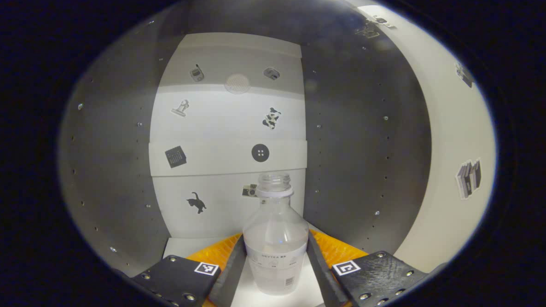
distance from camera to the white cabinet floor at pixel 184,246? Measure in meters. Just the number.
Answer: 0.209
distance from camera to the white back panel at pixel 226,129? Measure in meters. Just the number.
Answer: 0.281
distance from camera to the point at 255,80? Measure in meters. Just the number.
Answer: 0.304
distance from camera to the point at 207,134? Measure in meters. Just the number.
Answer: 0.267
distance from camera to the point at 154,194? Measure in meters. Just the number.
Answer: 0.218
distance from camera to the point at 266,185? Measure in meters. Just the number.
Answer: 0.108
